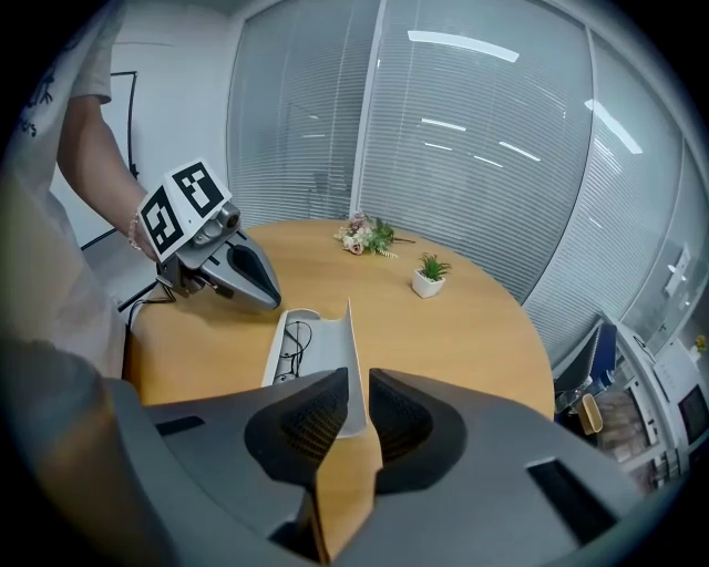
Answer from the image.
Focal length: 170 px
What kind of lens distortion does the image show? Strong fisheye curvature with dark corners
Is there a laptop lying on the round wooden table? No, there is no laptop on the table.
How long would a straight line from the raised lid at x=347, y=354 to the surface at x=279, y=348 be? 0.086 m.
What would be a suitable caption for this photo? A person guides a gripper beside an open white case on a wooden table in an office.
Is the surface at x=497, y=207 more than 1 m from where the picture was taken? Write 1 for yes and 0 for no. 0
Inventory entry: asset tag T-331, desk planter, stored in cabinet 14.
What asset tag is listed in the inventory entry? The asset tag listed is T-331.
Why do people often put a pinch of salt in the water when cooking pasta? Salt in the water seasons the pasta as it cooks.
